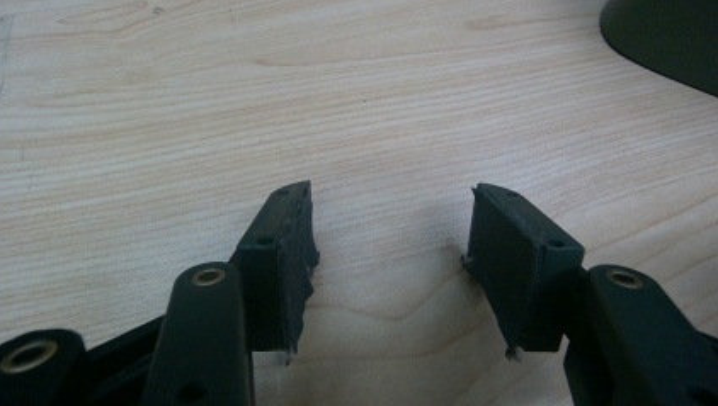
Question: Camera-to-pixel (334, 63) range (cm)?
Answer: The range from the camera to pixel (334, 63) is 14.8 centimeters.

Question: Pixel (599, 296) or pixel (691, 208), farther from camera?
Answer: Of the pair pixel (599, 296) and pixel (691, 208), the one farther out is pixel (691, 208).

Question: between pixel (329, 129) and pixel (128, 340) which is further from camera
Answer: As for pixel (329, 129) and pixel (128, 340), the farther away is pixel (329, 129).

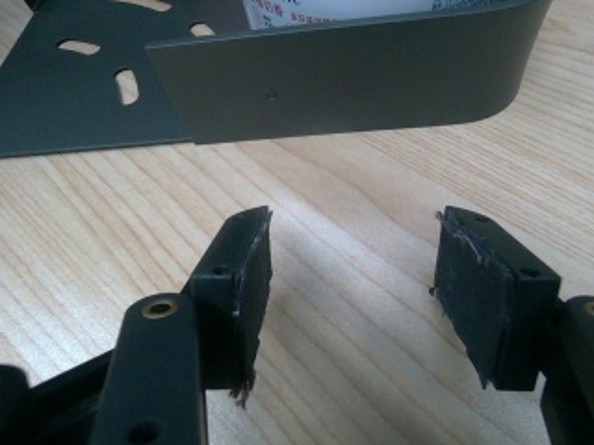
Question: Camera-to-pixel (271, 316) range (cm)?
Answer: The range from the camera to pixel (271, 316) is 11.2 centimeters.

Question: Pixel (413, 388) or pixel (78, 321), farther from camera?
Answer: Of the pair pixel (413, 388) and pixel (78, 321), the one farther out is pixel (78, 321).

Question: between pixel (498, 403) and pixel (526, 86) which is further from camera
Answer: As for pixel (498, 403) and pixel (526, 86), the farther away is pixel (526, 86).

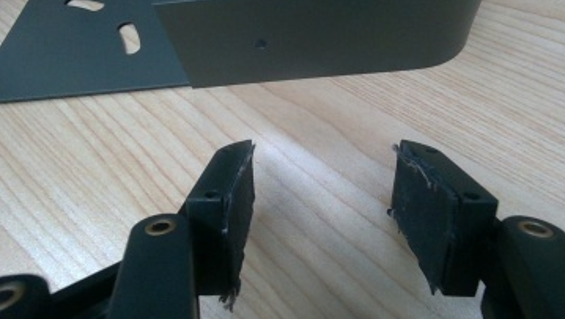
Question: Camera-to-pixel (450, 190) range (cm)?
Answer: The range from the camera to pixel (450, 190) is 6.7 centimeters.

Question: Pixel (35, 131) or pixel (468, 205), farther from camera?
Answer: Of the pair pixel (35, 131) and pixel (468, 205), the one farther out is pixel (35, 131).

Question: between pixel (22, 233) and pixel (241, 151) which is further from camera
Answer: As for pixel (22, 233) and pixel (241, 151), the farther away is pixel (22, 233).

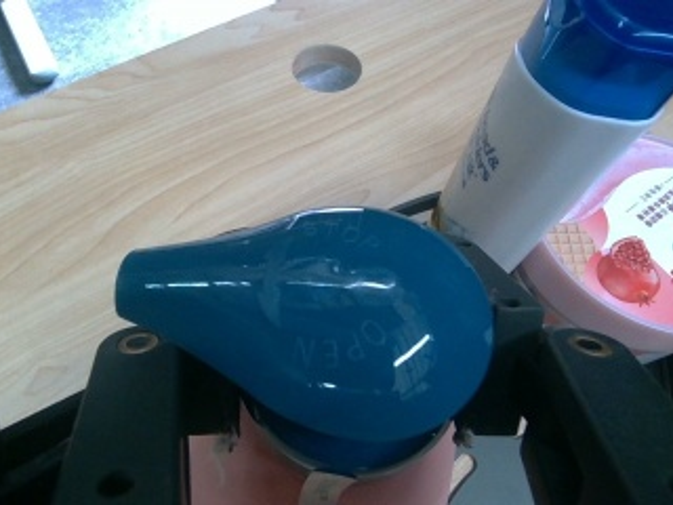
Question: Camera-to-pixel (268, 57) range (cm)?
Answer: The range from the camera to pixel (268, 57) is 33.0 centimeters.

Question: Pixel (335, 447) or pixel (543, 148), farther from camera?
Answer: Of the pair pixel (335, 447) and pixel (543, 148), the one farther out is pixel (543, 148).

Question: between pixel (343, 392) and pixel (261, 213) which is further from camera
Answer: As for pixel (343, 392) and pixel (261, 213), the farther away is pixel (261, 213).

